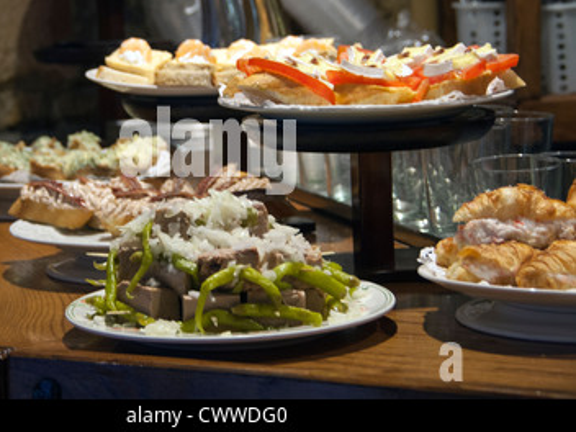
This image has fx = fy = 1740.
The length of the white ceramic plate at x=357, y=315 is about 0.26m.
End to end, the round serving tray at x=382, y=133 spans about 0.21m.
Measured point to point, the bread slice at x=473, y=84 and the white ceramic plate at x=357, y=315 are 0.25m apart.
